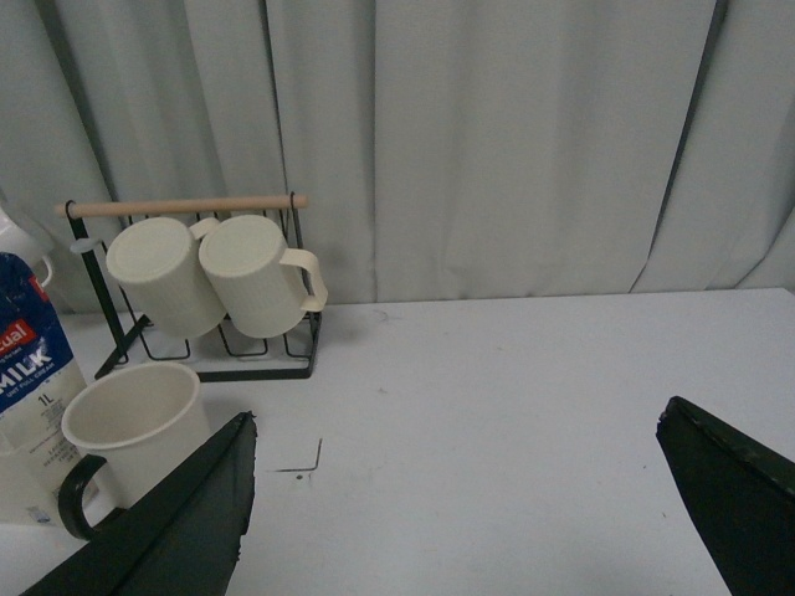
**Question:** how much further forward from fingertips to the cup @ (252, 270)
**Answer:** 298mm more.

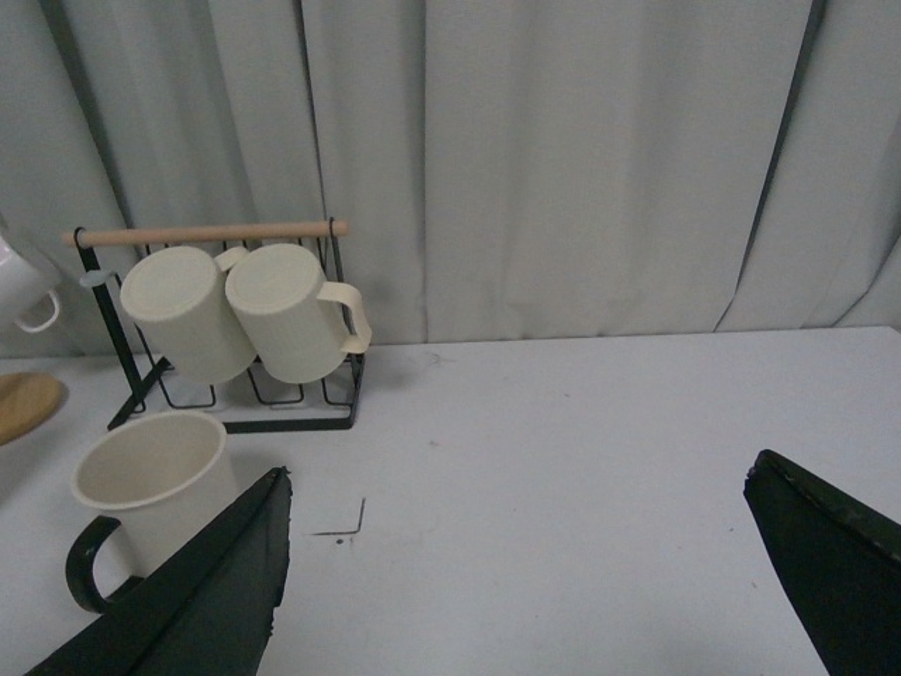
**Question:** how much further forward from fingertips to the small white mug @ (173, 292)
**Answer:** 309mm more.

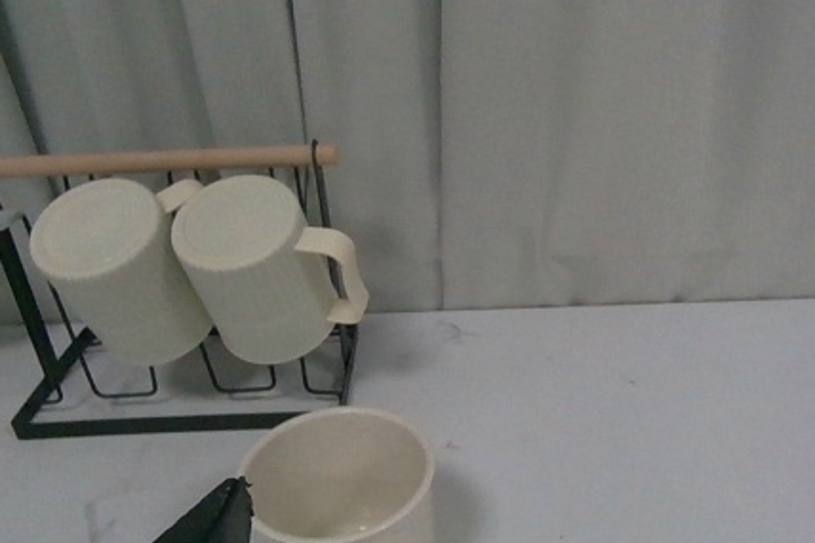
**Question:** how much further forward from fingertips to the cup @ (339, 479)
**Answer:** 243mm more.

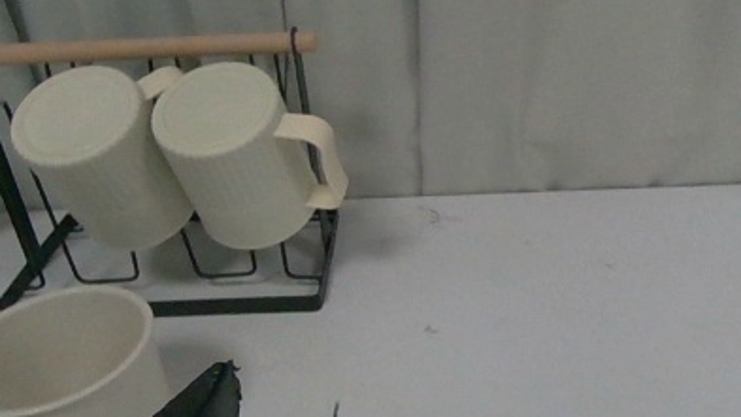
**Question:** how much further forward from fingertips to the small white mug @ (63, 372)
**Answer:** 226mm more.

